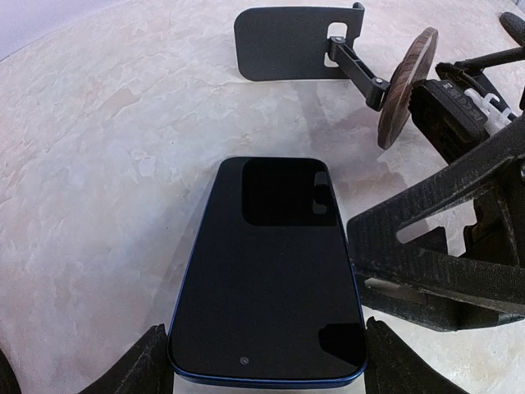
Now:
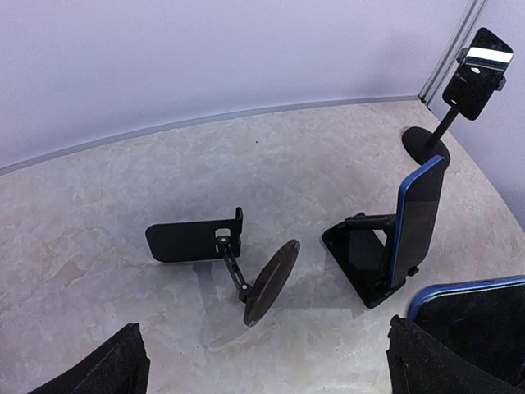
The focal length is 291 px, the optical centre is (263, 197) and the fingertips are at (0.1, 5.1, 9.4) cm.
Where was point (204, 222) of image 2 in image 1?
[315, 8]
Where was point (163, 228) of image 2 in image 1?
[257, 16]
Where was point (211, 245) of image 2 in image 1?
[319, 50]
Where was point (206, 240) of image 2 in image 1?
[314, 39]
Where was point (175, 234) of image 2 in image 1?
[275, 24]
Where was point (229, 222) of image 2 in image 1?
[347, 12]
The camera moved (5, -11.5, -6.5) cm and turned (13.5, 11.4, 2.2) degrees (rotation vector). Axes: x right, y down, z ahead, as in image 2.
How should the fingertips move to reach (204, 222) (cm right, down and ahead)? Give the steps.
In image 1: (315, 8)
Lens distortion: too large to triangulate
Estimated depth ≈ 27.0 cm
Right of the camera = (x - centre x) × depth / focal length = (204 - 263) × 27.0 / 291 = -5.5 cm
Down from the camera = (y - centre y) × depth / focal length = (222 - 197) × 27.0 / 291 = 2.3 cm
Offset = (right, down, depth) - fingertips = (-5.5, 2.3, 27.0) - (0.1, 5.1, 9.4) = (-5.6, -2.8, 17.6) cm
Between the fingers? no
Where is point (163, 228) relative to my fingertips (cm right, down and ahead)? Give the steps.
In image 1: (257, 16)
Lens distortion: too large to triangulate
Estimated depth ≈ 26.2 cm
Right of the camera ≈ -9.4 cm
Down from the camera ≈ 2.9 cm
Offset = (right, down, depth) - fingertips = (-9.4, 2.9, 26.2) - (0.1, 5.1, 9.4) = (-9.5, -2.2, 16.8) cm
Between the fingers? no
